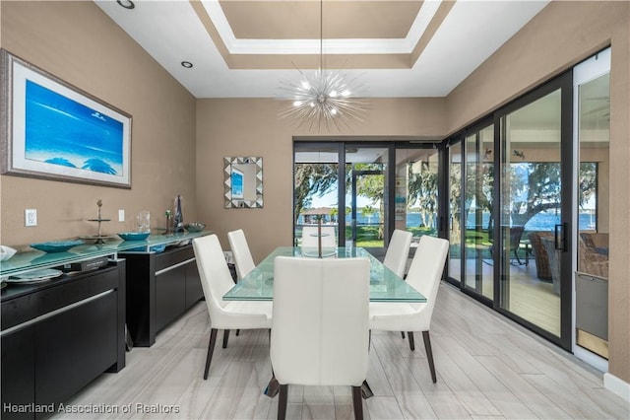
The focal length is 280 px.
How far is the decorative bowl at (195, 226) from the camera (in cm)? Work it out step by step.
Edge pixels: (184, 227), (205, 227)
Real span ≈ 28.0 cm
Span in the image = 205 - 184 = 21 px
Depth = focal length × real span / span in the image = 280 × 28.0 / 21 = 373.3 cm
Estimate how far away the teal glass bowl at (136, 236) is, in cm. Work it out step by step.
Edge pixels: (118, 235), (150, 235)
Real span ≈ 28.5 cm
Span in the image = 150 - 118 = 32 px
Depth = focal length × real span / span in the image = 280 × 28.5 / 32 = 249.4 cm
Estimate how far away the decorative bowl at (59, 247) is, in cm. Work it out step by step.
Edge pixels: (30, 247), (82, 243)
Real span ≈ 32.9 cm
Span in the image = √((82 - 30)² + (247 - 243)²) = 52 px
Depth = focal length × real span / span in the image = 280 × 32.9 / 52 = 177.2 cm
